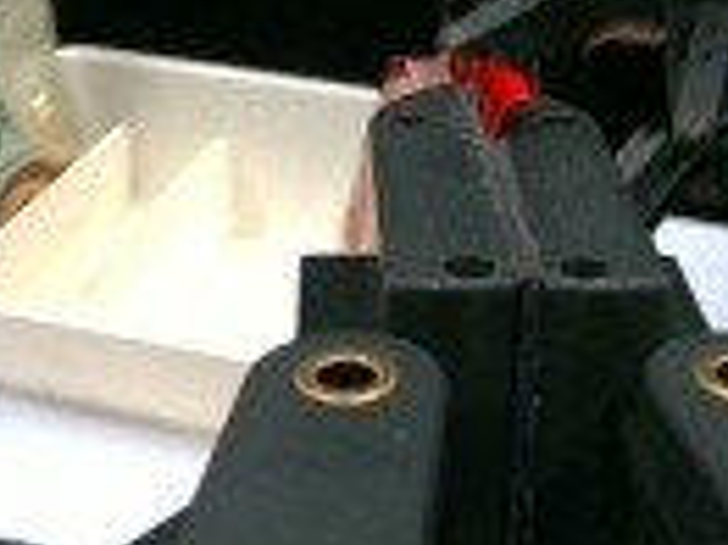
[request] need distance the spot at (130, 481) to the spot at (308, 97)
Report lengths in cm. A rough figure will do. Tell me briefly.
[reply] 18cm or so.
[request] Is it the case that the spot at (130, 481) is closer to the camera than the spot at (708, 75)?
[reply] no
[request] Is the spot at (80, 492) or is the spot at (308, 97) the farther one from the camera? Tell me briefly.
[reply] That would be the spot at (308, 97).
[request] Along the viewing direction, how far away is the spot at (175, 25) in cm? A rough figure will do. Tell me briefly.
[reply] Maybe 121cm.
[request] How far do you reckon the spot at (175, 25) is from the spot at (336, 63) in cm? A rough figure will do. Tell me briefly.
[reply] That's roughly 18cm.
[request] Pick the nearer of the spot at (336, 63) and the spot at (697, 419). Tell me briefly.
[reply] the spot at (697, 419)
